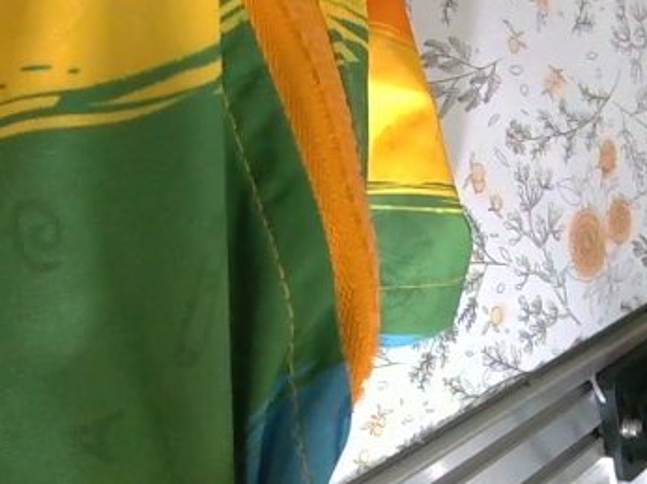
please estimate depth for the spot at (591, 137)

Somewhere near 17.1 in.

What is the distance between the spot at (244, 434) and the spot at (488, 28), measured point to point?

That's roughly 12.6 in.

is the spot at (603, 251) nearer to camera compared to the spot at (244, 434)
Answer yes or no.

no

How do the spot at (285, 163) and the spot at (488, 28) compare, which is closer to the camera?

The spot at (285, 163) is nearer the lens.

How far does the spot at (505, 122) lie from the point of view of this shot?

14.8 in from the camera.

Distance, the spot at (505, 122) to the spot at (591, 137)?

Roughly 3.4 in.

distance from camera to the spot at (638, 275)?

I'd say 18.3 in.

